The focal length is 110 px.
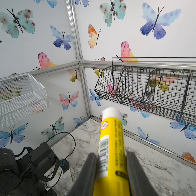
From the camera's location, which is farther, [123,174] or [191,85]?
[191,85]

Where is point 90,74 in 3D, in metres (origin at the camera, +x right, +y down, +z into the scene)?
(-0.046, -0.145, 0.745)

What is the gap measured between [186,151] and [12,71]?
2.856 ft

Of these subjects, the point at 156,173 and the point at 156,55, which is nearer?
the point at 156,55

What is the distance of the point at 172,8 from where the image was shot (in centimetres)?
34.0

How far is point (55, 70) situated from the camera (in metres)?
0.648

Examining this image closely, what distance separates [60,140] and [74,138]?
0.083 meters

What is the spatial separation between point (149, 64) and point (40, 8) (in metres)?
0.573

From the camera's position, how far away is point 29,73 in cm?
56.5

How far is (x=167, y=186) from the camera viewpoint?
0.407 meters

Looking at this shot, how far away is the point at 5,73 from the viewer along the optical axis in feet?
1.735

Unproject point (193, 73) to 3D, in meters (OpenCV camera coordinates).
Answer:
(0.333, -0.080, 0.350)

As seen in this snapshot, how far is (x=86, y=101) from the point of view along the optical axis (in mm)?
857

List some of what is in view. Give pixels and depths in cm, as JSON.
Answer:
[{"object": "glue stick", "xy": [110, 144], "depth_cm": 8.0}]

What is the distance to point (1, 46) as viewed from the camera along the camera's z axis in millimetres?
502

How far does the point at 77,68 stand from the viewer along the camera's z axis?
76.8 cm

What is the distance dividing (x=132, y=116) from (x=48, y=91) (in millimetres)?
511

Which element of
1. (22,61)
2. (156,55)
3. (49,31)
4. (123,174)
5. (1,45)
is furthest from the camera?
(49,31)
